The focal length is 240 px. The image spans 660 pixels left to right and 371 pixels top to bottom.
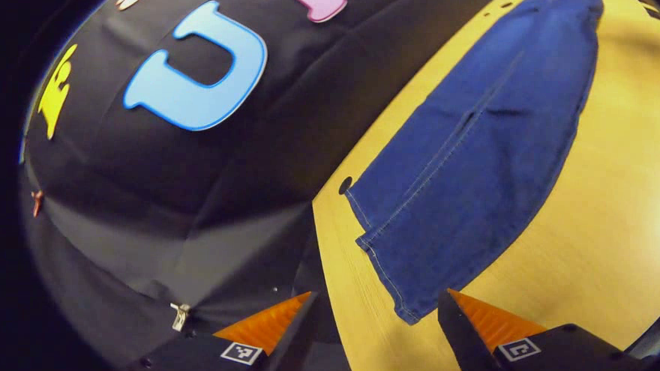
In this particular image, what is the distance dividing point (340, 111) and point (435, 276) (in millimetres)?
545

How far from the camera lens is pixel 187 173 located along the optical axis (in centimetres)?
56.1

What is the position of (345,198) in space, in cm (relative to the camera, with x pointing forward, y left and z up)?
(60.2, -3.8, -3.9)

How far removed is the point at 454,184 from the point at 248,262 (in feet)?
2.042

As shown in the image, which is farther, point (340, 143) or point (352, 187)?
point (340, 143)

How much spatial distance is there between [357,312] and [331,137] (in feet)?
1.730

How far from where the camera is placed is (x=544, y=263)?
14.9 cm

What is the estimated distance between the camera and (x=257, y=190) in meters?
0.687

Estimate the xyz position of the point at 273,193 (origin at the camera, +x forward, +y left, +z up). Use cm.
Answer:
(72.2, 17.5, -2.8)

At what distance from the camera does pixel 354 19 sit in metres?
0.483

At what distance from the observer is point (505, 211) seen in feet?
0.713

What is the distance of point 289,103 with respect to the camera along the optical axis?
0.571m

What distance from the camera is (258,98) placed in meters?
0.533

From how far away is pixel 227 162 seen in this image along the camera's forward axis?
0.595 metres

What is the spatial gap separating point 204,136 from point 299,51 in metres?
0.325

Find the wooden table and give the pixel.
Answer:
(633, 198)

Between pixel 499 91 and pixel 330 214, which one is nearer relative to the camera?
pixel 499 91

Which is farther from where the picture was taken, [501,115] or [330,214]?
[330,214]
